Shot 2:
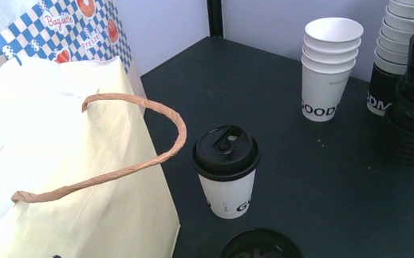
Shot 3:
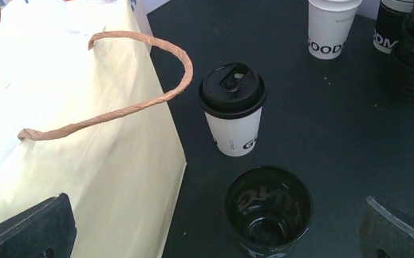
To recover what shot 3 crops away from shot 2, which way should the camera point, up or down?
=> up
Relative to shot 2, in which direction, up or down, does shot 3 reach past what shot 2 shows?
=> down
